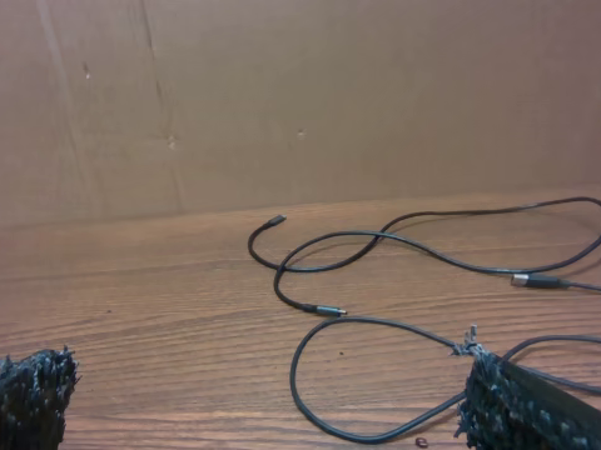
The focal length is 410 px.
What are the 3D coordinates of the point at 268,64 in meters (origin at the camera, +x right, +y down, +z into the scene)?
(-0.044, -0.220, 0.552)

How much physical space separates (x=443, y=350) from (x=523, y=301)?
11.0cm

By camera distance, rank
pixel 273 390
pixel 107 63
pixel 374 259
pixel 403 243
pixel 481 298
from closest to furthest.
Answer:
pixel 273 390
pixel 481 298
pixel 374 259
pixel 403 243
pixel 107 63

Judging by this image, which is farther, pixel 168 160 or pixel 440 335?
pixel 168 160

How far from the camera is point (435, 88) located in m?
0.572

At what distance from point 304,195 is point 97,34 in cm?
36.9

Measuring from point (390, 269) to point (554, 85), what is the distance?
363mm

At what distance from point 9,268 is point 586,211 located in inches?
30.19

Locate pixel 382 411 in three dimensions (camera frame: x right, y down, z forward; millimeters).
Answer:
(58, 134, 295)

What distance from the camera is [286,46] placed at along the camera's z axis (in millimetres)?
544

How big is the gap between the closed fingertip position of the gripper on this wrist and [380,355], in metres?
0.270

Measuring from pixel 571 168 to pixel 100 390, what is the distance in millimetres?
678

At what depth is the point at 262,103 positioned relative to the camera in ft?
1.883

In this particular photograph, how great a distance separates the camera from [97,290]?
45.8 cm

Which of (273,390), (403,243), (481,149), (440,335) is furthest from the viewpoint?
(481,149)

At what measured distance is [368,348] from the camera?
0.352 metres

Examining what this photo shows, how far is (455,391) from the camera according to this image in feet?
1.007

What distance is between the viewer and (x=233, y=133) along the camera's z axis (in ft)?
1.938

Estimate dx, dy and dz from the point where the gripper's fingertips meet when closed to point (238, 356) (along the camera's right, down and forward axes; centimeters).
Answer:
(-4.8, 8.0, 25.6)

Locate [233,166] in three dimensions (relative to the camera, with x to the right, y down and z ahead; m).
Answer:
(-0.102, -0.088, 0.612)

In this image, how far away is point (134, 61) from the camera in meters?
0.544

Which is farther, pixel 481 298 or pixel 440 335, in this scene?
pixel 481 298

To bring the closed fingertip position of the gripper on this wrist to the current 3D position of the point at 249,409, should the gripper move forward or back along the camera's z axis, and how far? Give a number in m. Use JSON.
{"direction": "forward", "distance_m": 0.208}

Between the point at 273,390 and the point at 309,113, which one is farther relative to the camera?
the point at 309,113

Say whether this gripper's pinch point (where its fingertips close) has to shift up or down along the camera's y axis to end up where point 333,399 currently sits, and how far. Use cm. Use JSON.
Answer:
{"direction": "down", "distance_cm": 9.7}

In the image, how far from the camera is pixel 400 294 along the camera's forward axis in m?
0.417

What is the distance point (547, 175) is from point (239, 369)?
1.798 ft
